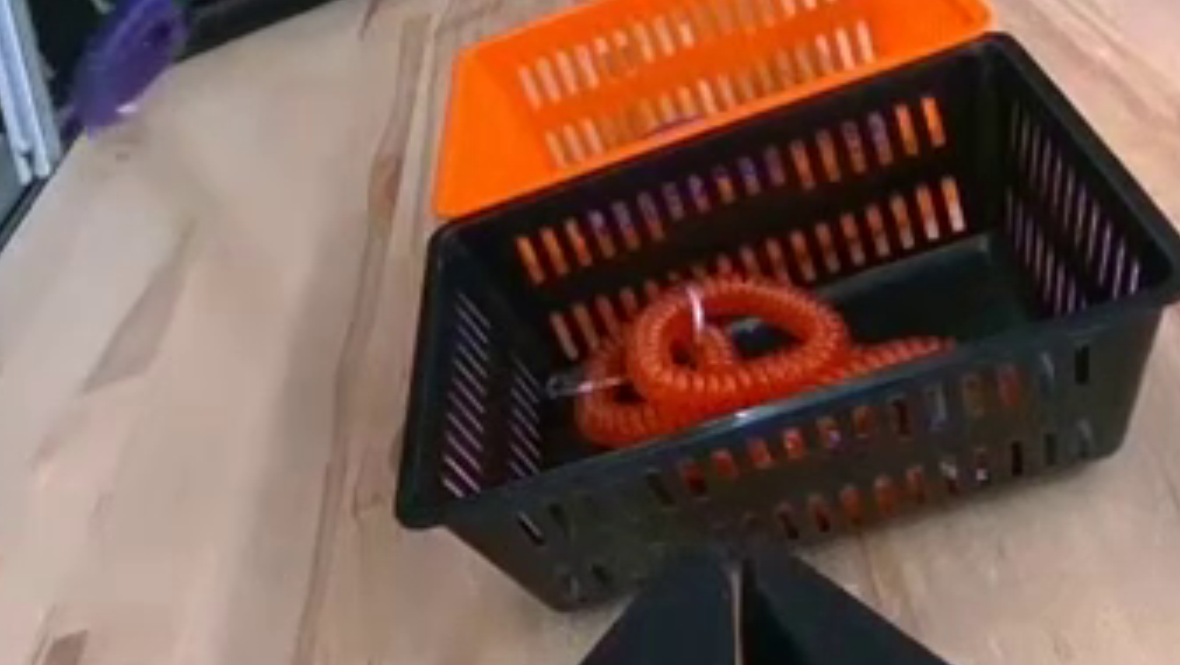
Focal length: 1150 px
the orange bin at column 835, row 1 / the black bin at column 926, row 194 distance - 0.11 m
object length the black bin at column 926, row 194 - 0.15 m
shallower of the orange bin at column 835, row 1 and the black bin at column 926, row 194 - the black bin
